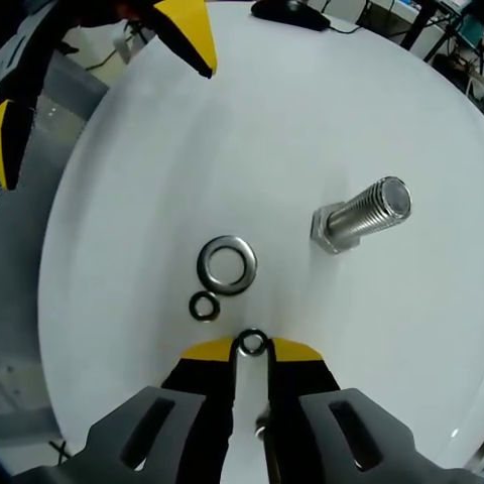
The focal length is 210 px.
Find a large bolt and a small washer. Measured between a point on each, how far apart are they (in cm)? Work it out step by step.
Large bolt: pixel (382, 206), depth: about 6.6 cm
Small washer: pixel (203, 294), depth: about 12.5 cm
Gap in the image plane: about 8.7 cm
Depth gap = 12.5 - 6.6 = 5.9 cm
Straight-line distance = sqrt(gap in the image plane^2 + depth gap^2) = sqrt(8.7^2 + 5.9^2) = 10.5 cm
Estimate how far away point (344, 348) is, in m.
0.121
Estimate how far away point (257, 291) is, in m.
0.126
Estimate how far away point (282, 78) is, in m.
0.147
